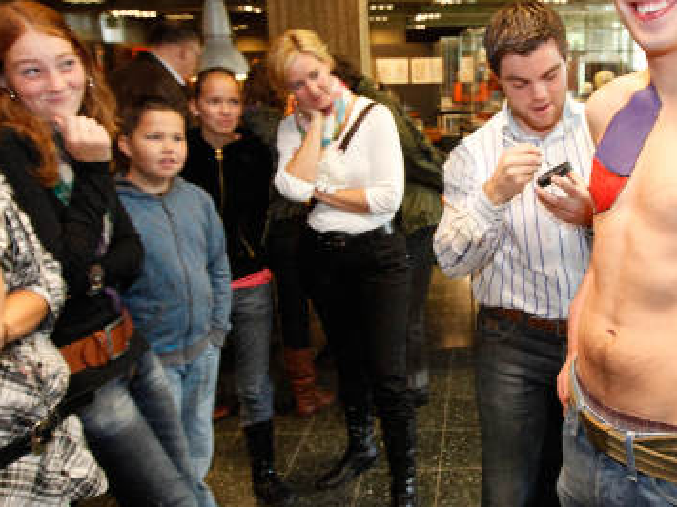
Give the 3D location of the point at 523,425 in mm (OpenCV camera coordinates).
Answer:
(487, 452, 1738)

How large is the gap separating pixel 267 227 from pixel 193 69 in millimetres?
1095

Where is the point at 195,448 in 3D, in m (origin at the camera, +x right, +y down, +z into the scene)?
(-0.48, 0.66, 2.26)

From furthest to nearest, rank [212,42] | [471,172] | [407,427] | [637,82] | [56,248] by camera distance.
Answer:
[212,42] → [407,427] → [471,172] → [56,248] → [637,82]

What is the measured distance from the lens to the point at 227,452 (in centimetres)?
330

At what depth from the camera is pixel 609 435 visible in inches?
44.0

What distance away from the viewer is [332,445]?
3293mm

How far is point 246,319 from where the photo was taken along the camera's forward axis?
107 inches

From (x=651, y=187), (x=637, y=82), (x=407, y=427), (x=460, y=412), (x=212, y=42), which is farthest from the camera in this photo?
(x=212, y=42)

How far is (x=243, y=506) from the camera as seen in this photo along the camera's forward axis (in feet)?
9.31

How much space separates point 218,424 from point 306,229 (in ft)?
5.02

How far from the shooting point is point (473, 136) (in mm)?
1868

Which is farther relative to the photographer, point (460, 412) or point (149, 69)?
point (460, 412)

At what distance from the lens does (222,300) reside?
2.27m

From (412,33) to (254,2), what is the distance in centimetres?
551

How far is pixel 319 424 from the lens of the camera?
3520mm

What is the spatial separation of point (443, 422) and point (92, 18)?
17.6m

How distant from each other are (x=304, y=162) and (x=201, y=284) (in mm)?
658

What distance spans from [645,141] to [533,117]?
647 mm

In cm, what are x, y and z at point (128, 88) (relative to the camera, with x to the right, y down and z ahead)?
(-68, -54, 215)

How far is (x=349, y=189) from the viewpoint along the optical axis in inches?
96.1

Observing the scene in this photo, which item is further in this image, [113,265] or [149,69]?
[149,69]

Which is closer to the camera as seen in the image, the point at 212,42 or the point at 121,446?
the point at 121,446
